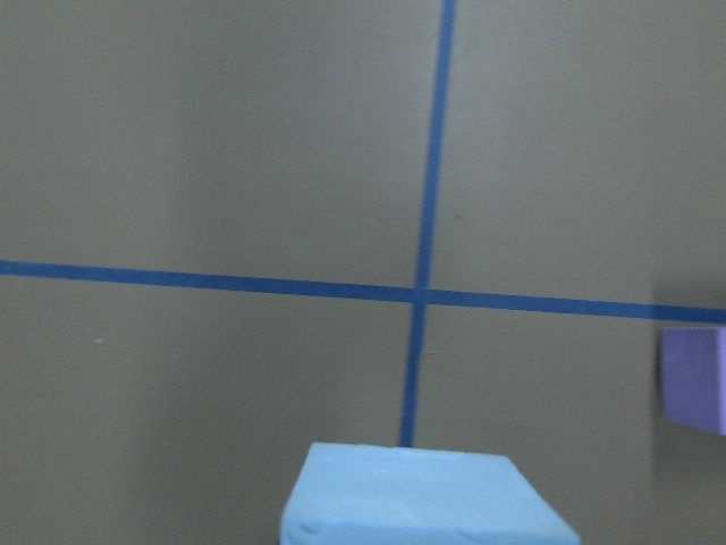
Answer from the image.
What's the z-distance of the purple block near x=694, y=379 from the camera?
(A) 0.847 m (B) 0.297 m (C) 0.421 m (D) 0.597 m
(B) 0.297 m

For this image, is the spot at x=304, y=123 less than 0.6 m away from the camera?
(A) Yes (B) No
(A) Yes

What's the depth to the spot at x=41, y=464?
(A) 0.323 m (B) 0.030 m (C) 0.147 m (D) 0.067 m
(A) 0.323 m

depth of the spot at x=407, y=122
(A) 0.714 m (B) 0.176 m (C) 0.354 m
(C) 0.354 m

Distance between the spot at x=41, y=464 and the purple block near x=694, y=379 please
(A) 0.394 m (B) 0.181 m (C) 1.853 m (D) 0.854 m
(A) 0.394 m

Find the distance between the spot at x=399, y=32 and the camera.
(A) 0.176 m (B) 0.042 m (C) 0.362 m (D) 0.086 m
(C) 0.362 m

